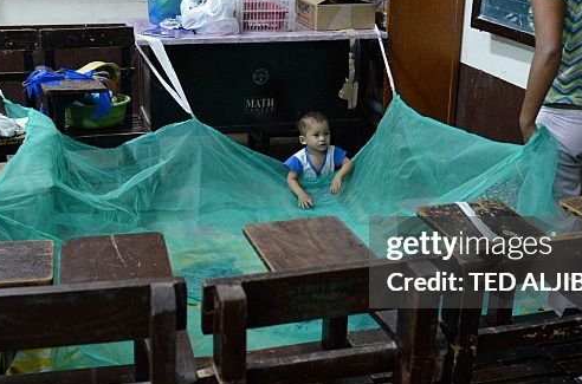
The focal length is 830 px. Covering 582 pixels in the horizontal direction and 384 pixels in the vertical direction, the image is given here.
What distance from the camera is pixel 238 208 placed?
3561mm

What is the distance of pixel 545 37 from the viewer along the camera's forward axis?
2.62m

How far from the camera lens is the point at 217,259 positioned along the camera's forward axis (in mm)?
3300

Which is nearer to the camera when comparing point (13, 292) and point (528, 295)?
point (13, 292)

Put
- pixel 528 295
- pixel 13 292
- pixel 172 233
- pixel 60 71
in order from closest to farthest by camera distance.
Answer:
pixel 13 292 < pixel 528 295 < pixel 172 233 < pixel 60 71

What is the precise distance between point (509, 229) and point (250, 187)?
1791 millimetres

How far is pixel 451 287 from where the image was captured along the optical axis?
66.8 inches

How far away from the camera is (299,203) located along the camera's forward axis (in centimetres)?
361

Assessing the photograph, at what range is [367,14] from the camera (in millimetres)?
4605

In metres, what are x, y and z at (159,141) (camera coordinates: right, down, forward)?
(-0.53, -0.21, 3.35)

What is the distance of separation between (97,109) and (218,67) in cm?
81

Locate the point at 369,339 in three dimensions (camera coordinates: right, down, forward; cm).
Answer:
(24, 45, 262)

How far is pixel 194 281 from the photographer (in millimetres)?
3112

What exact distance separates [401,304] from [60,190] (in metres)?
1.54

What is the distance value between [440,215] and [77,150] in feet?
5.56

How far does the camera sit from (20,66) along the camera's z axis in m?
5.41

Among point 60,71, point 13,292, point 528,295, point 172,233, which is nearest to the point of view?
point 13,292

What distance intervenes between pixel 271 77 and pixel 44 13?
70.5 inches

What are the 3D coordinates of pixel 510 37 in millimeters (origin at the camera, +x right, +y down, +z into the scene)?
(1045, -741, 3993)

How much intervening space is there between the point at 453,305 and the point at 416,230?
1.25 meters

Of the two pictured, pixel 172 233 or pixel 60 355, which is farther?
pixel 172 233

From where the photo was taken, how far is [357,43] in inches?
180

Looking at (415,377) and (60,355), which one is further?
(60,355)
